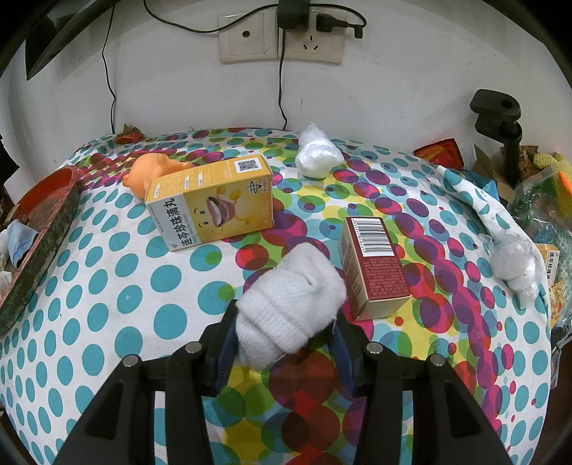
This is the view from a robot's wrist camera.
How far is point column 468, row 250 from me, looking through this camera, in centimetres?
Maybe 15.6 centimetres.

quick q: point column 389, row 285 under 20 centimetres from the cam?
yes

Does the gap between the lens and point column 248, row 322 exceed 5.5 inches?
no

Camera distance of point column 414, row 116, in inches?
Approximately 9.1 inches.

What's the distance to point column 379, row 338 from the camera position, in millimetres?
That's 113 millimetres.

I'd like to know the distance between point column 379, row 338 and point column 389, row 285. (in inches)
Roughly 1.4 inches in a straight line.

